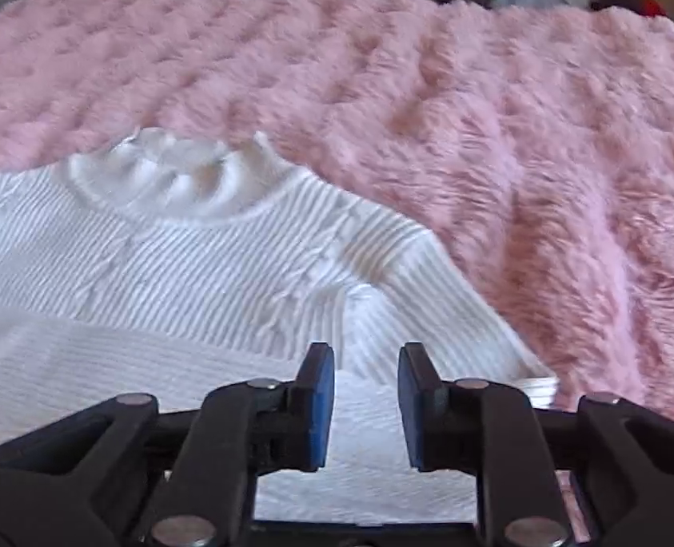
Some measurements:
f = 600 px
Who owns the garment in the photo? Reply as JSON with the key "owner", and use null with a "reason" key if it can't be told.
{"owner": null, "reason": "The photo does not show who owns the garment."}
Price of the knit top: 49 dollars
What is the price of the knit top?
The knit top costs 49 dollars.
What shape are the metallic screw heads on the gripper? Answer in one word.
Round
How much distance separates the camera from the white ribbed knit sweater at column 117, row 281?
0.287 m
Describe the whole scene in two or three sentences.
A white ribbed knit top with a high neck lies on a fluffy pink blanket, with part of it folded over. The two dark jaws of a gripper reach in from the bottom of the view, above the top.
